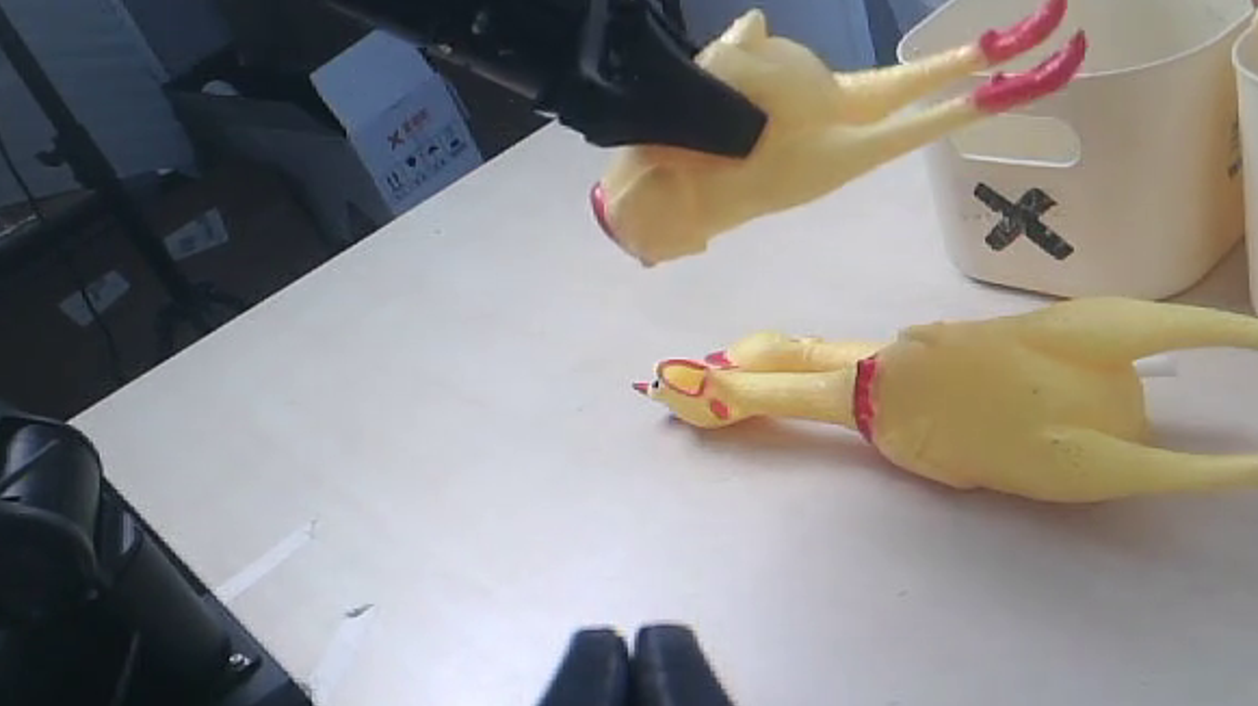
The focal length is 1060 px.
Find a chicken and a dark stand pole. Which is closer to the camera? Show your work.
Chicken: pixel (1016, 403), depth ~ 47.1 cm
Dark stand pole: pixel (193, 306), depth ~ 180.5 cm
Compare the depths: 47.1 < 180.5
Closer to the camera: chicken
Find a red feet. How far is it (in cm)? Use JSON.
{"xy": [1007, 42], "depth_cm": 41.2}
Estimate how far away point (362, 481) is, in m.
0.713
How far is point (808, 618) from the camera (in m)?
0.497
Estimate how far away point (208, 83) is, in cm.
220.3
